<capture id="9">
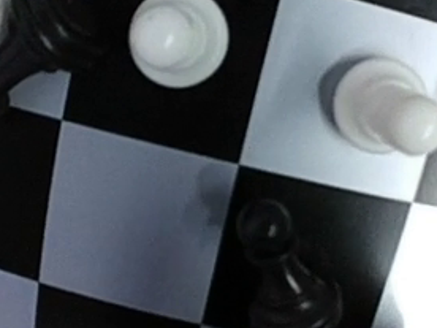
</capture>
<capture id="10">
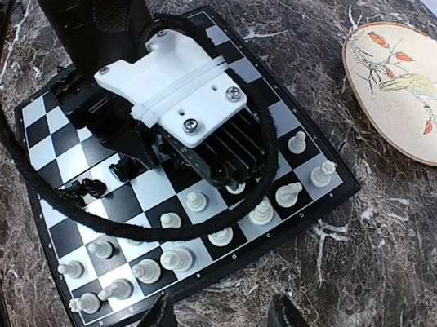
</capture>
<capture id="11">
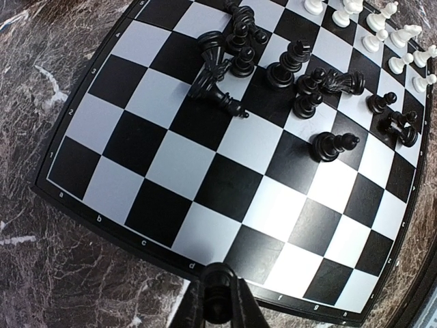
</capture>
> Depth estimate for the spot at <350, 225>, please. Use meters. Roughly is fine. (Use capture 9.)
0.09 m.
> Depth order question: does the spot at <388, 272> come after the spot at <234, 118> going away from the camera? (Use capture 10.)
Yes.
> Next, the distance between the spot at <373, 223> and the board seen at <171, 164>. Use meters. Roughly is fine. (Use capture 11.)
0.15 m.
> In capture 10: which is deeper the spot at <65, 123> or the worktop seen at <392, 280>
The spot at <65, 123>.
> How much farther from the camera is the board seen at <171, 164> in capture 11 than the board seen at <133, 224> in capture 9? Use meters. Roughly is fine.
0.04 m.
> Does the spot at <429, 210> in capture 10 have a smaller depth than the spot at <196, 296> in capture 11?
No.
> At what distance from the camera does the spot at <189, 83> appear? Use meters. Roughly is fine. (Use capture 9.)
0.09 m.
